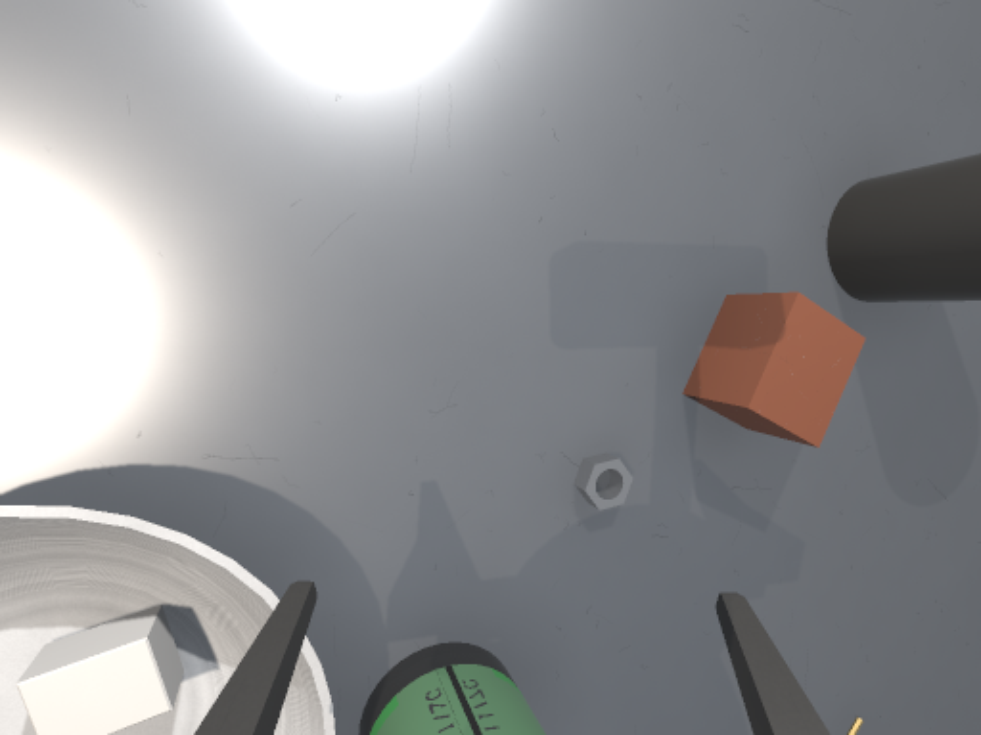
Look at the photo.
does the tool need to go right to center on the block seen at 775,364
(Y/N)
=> Y
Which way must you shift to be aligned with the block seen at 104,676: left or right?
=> left
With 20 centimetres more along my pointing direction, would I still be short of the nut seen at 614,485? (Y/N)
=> N
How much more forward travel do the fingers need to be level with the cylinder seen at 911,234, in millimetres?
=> 150 millimetres
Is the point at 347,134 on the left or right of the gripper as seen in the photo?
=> left
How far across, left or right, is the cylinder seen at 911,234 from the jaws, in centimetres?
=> right by 15.9 centimetres
